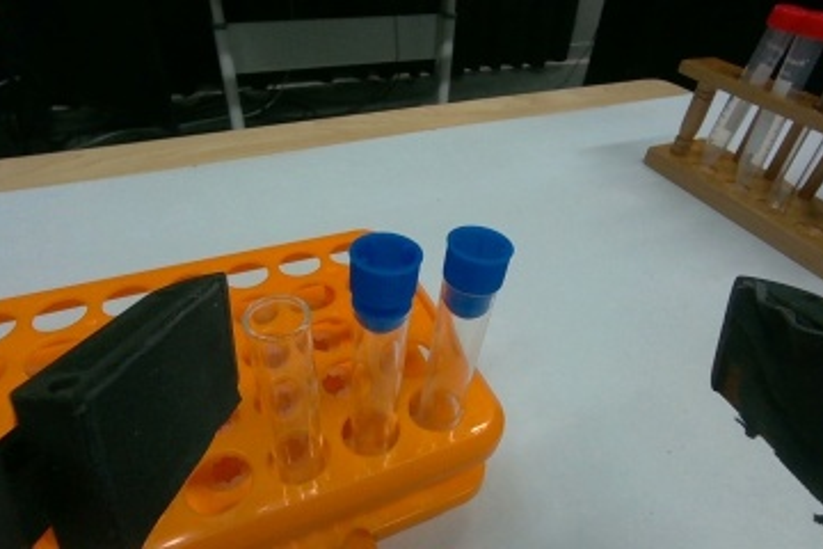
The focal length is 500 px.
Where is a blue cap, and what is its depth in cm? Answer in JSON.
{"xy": [385, 252], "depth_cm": 11.4}
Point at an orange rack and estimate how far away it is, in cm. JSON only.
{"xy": [376, 495], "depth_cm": 14.8}
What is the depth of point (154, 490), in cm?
6.6
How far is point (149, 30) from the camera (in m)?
1.338
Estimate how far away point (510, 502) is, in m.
0.190
